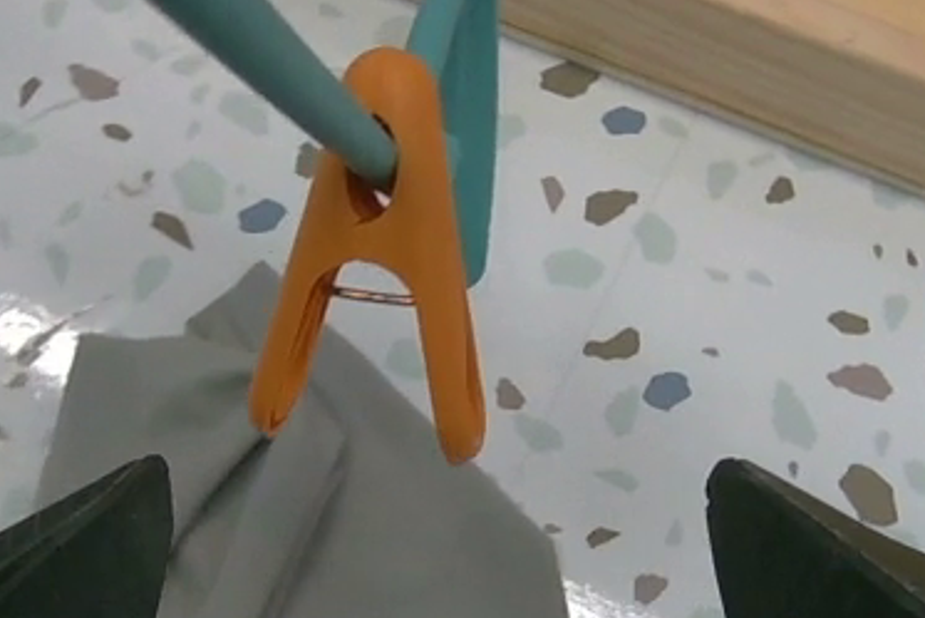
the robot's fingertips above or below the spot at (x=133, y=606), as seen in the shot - above
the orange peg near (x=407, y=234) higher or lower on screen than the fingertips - higher
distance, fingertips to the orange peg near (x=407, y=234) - 4.0 cm
